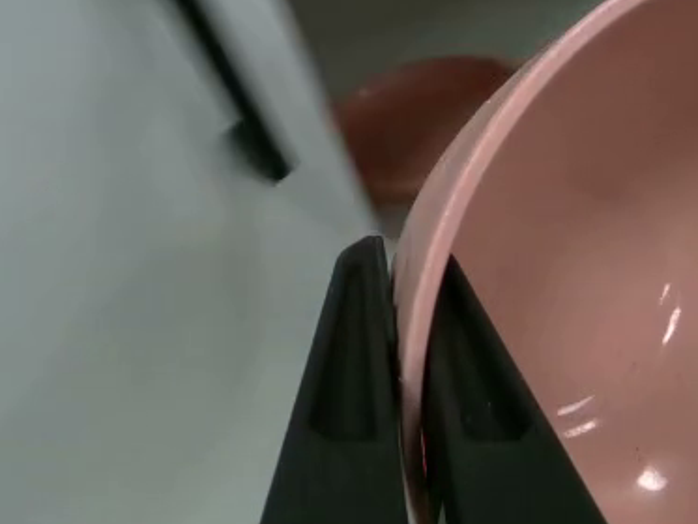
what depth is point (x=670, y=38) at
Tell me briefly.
Estimated at 11.4 centimeters.
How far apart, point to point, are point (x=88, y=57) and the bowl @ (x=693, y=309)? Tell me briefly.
18.5 centimeters or so.
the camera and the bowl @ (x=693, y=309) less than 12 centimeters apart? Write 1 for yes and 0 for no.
0
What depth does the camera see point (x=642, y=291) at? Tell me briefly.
The camera is 16.1 centimeters from point (x=642, y=291).
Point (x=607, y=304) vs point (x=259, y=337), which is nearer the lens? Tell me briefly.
Pretty sure it's point (x=607, y=304).
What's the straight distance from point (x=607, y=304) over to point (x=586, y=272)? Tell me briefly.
Approximately 1.1 centimeters.
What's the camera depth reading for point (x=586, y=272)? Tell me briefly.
Roughly 15.7 centimeters.
